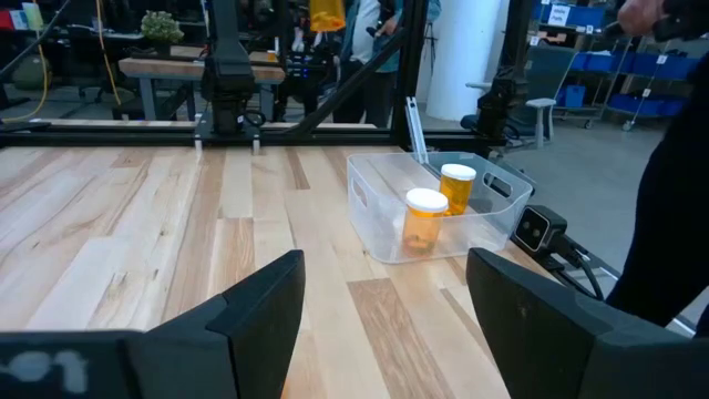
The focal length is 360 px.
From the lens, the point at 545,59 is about 2.40 meters away.
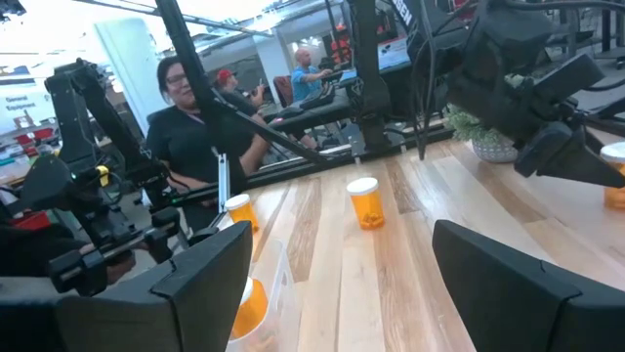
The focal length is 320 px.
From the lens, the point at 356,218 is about 0.51 meters away.
